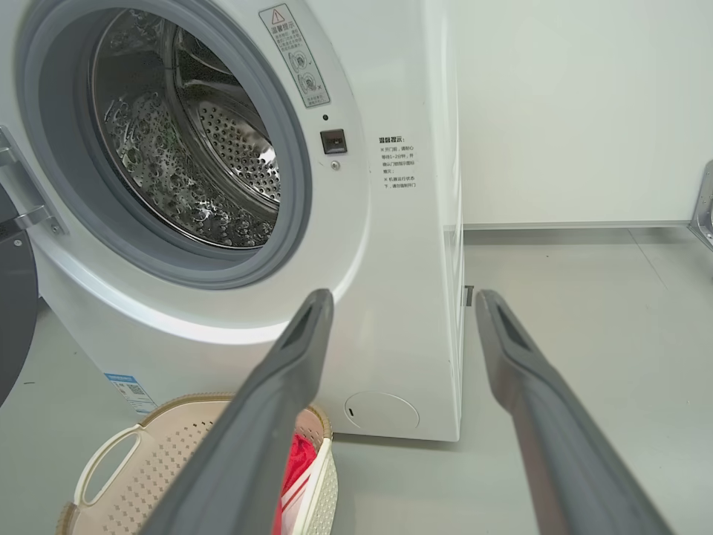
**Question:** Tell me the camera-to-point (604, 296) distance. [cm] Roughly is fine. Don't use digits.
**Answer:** Seventy-three centimetres.

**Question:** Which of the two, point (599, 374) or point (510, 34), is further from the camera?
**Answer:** Point (510, 34).

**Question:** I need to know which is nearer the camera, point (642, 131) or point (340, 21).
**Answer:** Point (340, 21).

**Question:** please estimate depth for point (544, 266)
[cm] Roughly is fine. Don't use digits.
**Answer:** Eighty-six centimetres.

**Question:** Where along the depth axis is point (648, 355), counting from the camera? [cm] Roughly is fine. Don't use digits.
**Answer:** Fifty-eight centimetres.

